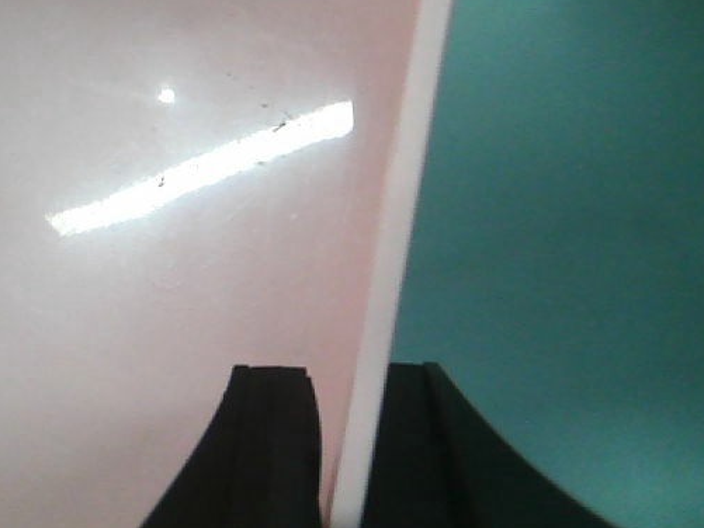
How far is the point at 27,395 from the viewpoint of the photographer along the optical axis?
0.672 feet

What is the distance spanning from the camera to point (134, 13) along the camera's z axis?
196 mm

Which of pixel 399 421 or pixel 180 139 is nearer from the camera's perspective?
pixel 399 421

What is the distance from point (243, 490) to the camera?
3.15 inches

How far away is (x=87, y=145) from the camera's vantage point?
20.0cm

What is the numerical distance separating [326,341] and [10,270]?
3.87 inches

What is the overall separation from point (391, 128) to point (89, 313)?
0.102m

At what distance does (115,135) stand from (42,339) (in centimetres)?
6.4

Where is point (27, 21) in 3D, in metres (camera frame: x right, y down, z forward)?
(-0.096, -0.071, 0.201)

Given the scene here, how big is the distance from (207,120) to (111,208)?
0.125 ft

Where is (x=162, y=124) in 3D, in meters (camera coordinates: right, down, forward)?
(-0.054, -0.040, 0.197)

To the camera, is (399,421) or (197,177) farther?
(197,177)

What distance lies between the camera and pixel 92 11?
197 mm

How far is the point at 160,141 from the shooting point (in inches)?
7.75

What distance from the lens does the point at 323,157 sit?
0.192 m

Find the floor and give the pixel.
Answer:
(616, 198)

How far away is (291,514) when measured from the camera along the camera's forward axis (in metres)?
0.077

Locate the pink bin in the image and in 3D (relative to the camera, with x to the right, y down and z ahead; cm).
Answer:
[97, 270], at (-7.4, 0.2, 20.1)
